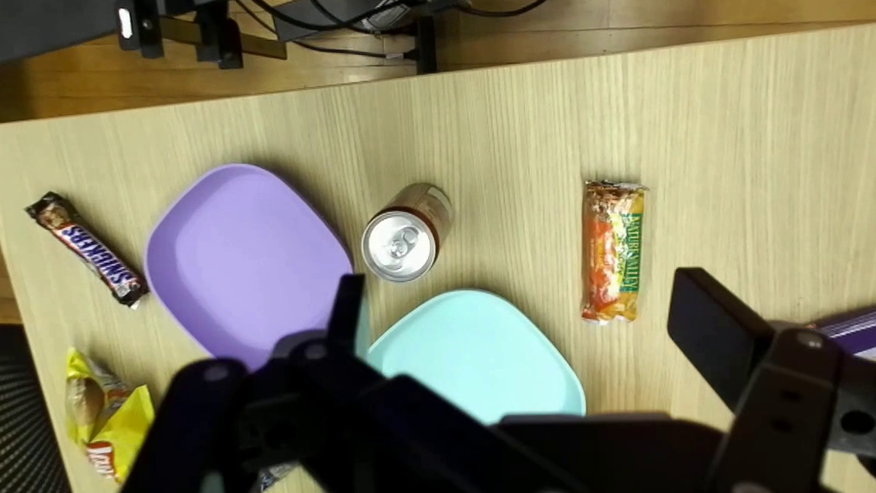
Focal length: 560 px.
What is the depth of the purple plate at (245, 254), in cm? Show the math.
True size: about 17.5 cm
Edges: (185, 329), (308, 205)
Apparent size = sqrt((308 - 185)^2 + (329 - 205)^2) = 175 px
Distance from the camera = focal length * true size / apparent size = 560 * 17.5 / 175 = 56.0 cm
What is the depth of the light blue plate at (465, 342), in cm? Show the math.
True size: about 17.7 cm
Edges: (403, 317), (584, 405)
Apparent size = sqrt((584 - 403)^2 + (405 - 317)^2) = 201 px
Distance from the camera = focal length * true size / apparent size = 560 * 17.7 / 201 = 49.3 cm
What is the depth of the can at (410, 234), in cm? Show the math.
True size: about 5.2 cm
Edges: (383, 207), (435, 259)
Apparent size = sqrt((435 - 383)^2 + (259 - 207)^2) = 74 px
Distance from the camera = focal length * true size / apparent size = 560 * 5.2 / 74 = 39.4 cm
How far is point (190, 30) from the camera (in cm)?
46.0
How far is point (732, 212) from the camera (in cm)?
45.6
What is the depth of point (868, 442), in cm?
10.6
